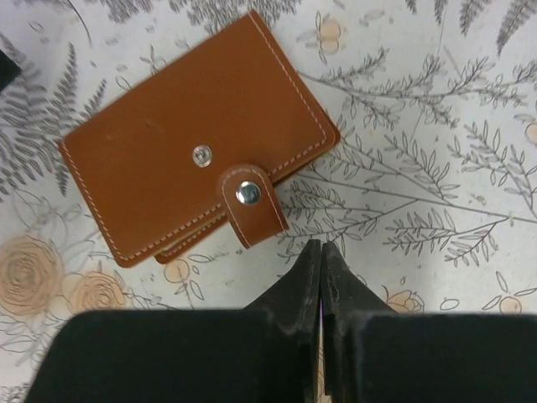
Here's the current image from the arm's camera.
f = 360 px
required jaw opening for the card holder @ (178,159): 10.5 centimeters.
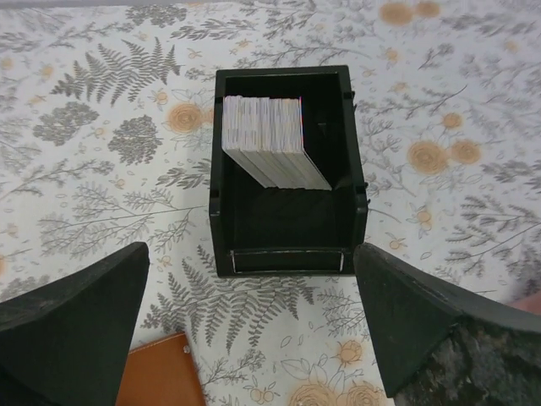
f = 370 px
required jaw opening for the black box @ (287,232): 11.9 centimeters.
